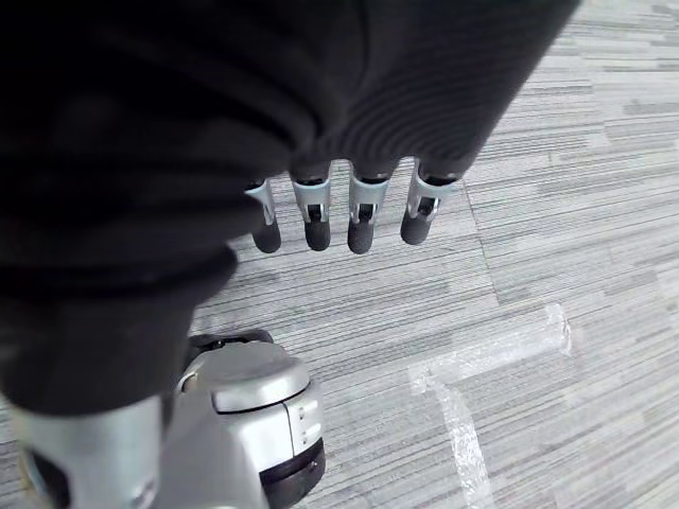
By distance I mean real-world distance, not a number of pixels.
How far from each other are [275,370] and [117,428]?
0.642ft

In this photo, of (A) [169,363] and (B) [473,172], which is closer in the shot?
(A) [169,363]

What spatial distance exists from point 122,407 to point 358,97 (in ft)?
0.28

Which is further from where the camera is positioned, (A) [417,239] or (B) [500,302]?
(B) [500,302]

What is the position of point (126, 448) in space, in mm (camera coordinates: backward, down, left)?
(-83, 44, 48)

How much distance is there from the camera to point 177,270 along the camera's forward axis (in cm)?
6.6

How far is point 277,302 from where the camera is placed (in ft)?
1.79

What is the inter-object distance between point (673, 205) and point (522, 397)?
679 mm

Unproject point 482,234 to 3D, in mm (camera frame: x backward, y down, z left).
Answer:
(-681, -71, -322)

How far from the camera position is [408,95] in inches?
2.63

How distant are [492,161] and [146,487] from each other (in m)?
0.80

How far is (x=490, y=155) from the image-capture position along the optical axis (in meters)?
0.72

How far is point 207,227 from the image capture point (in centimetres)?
6.4

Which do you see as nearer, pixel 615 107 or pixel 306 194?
pixel 306 194

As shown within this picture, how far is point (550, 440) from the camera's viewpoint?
0.64 metres

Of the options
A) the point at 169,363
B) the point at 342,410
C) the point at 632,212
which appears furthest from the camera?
the point at 632,212

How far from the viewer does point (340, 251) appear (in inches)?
23.59

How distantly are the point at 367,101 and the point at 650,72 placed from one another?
1.32 m

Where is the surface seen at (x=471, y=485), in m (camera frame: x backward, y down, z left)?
(-0.586, 0.374, -0.258)

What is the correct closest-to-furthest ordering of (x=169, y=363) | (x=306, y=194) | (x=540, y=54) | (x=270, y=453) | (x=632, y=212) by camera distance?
1. (x=540, y=54)
2. (x=169, y=363)
3. (x=306, y=194)
4. (x=270, y=453)
5. (x=632, y=212)

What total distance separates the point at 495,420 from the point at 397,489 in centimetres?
22.4

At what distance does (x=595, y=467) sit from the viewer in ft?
2.15

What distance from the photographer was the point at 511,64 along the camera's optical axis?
0.06m
